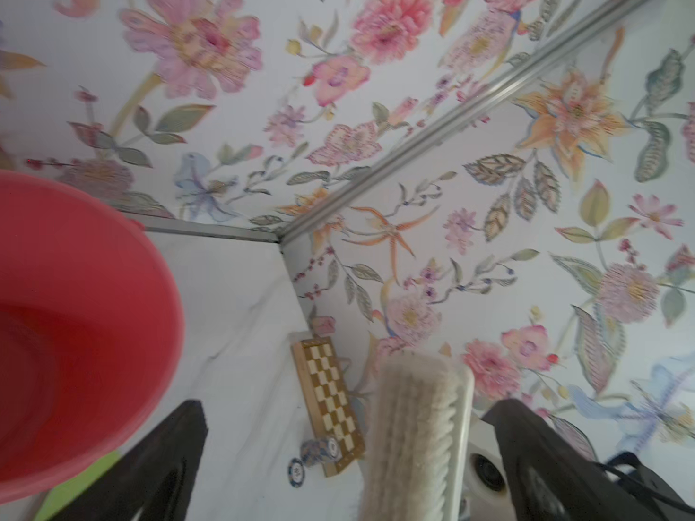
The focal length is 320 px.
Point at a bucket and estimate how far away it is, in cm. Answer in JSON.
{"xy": [43, 320], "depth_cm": 33.3}
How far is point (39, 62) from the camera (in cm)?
30.9
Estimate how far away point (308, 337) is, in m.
0.757
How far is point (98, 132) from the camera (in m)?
0.403
